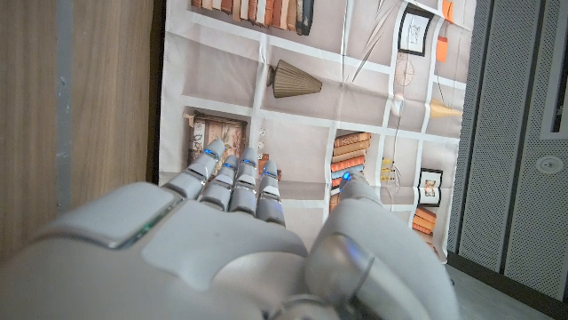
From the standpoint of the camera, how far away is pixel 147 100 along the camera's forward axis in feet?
1.230

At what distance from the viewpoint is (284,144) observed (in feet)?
1.550

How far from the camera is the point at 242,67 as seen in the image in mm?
418

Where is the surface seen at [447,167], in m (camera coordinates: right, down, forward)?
(0.522, 0.007, 0.614)

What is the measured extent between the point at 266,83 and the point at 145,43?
0.228 m

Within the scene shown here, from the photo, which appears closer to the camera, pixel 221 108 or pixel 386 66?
pixel 221 108

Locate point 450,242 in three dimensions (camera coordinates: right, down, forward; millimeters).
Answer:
(1036, 434, 1199)

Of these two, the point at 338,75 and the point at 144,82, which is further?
the point at 338,75

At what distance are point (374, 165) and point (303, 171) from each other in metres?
0.214

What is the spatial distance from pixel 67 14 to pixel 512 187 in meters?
1.561

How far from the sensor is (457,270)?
1.142 m

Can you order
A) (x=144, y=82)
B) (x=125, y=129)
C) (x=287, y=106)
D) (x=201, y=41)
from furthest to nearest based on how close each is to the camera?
(x=287, y=106)
(x=201, y=41)
(x=144, y=82)
(x=125, y=129)

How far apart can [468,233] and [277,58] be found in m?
1.399

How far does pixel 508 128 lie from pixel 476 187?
307 millimetres

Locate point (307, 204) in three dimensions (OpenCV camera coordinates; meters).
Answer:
(0.067, 0.089, 0.486)

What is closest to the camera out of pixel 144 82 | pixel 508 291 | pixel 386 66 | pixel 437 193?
pixel 144 82

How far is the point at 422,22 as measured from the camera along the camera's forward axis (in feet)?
1.765

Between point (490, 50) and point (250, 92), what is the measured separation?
4.480 ft

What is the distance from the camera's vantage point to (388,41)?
51.3cm

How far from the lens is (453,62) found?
0.584 meters

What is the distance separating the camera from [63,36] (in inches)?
6.97

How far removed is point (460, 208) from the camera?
1.160 metres

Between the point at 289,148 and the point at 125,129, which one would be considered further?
the point at 289,148
